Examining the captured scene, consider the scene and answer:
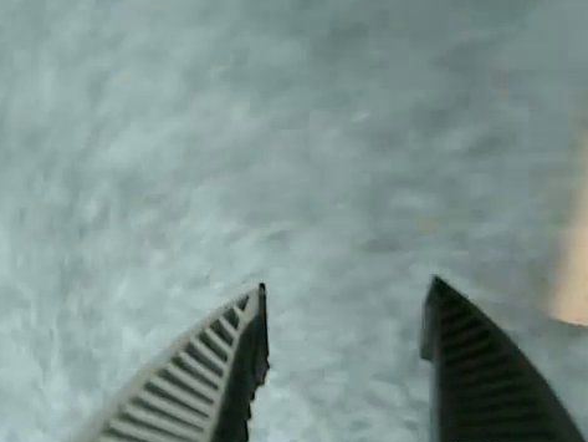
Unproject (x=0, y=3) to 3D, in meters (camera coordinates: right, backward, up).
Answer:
(-0.083, -0.164, 0.062)

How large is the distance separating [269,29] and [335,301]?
87mm

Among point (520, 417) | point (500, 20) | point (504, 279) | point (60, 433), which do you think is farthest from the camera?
point (60, 433)

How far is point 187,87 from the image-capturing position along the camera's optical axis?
0.17 metres

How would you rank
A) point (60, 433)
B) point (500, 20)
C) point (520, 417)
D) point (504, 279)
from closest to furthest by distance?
point (520, 417), point (500, 20), point (504, 279), point (60, 433)

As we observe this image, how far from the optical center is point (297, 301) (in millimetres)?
187

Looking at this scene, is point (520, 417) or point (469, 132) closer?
point (520, 417)

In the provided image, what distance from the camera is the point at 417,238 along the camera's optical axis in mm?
178

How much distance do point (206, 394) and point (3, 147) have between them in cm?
12.2

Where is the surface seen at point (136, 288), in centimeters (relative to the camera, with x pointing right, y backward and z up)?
(-5.1, -18.7, -2.2)

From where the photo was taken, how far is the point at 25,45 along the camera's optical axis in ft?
0.55

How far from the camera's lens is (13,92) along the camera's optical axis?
0.17 meters

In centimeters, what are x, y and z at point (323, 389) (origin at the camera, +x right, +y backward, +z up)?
(1.0, -19.7, -5.8)

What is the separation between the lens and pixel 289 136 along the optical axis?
0.17 meters

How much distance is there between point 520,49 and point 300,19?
0.209 ft

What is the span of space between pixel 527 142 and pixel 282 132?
0.242 ft

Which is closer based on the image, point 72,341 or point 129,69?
point 129,69

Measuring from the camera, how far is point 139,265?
18.5 cm

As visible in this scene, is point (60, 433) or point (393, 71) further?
point (60, 433)

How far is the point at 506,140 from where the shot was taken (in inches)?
6.61

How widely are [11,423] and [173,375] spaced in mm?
145

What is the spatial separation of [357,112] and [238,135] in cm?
3.7

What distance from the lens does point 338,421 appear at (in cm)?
20.1
